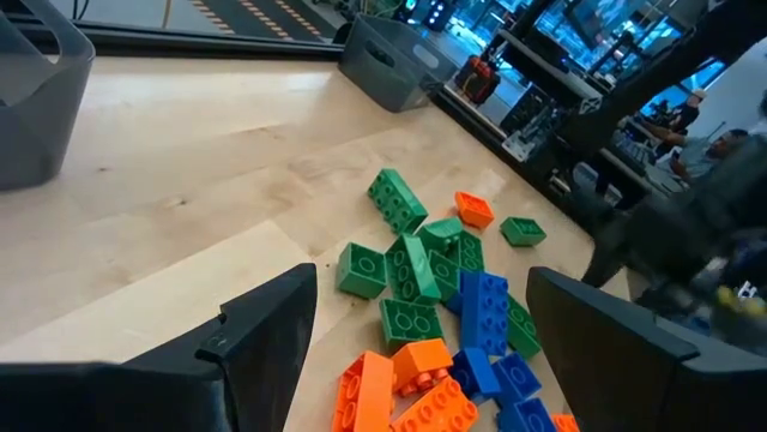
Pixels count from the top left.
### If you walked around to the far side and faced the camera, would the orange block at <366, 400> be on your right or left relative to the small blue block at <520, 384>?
right

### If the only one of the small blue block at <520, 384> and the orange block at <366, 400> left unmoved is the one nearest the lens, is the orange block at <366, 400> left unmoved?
yes

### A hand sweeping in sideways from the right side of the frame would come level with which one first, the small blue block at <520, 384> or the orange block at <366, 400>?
the small blue block

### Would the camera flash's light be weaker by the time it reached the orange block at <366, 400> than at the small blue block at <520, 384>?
no

